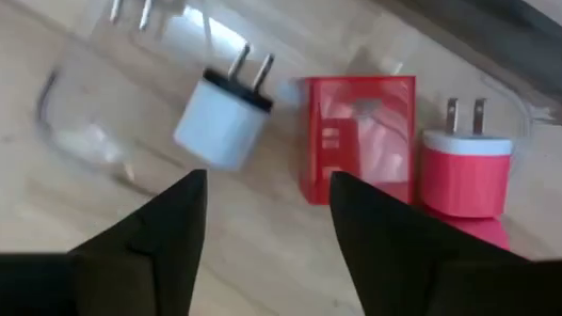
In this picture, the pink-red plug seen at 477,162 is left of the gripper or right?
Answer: right
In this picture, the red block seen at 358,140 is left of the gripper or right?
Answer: right
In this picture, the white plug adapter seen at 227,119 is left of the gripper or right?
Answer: left
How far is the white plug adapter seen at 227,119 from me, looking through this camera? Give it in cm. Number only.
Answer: 13.7
